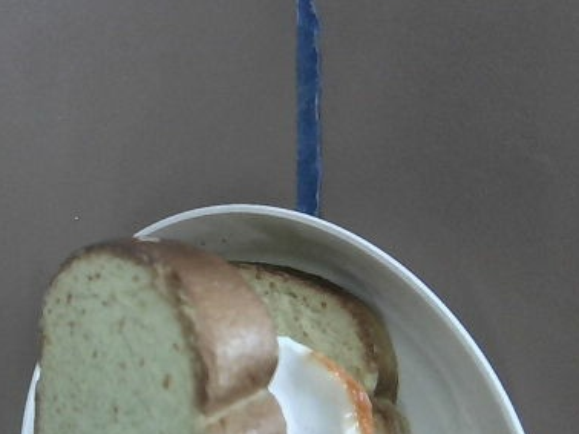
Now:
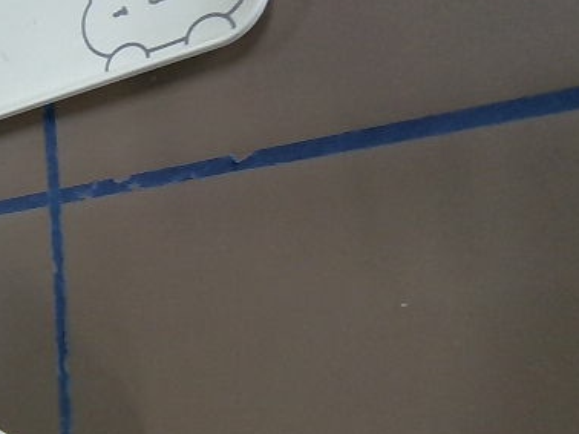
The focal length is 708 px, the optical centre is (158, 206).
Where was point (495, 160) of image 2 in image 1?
out of view
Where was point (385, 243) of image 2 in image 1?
out of view
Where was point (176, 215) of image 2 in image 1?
out of view
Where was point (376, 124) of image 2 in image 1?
out of view
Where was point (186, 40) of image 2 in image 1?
out of view
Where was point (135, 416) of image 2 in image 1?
[443, 54]
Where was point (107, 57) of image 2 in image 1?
out of view
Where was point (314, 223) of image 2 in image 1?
out of view
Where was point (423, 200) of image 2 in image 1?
out of view
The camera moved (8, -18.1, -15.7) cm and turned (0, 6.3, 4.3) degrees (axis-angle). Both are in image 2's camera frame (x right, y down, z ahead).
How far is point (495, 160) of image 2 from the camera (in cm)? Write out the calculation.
Match in image 1: out of view, so can't triangulate
Estimated depth ≈ 32.2 cm
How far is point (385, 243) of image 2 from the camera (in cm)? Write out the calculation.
Match in image 1: out of view, so can't triangulate
Estimated depth ≈ 34.5 cm
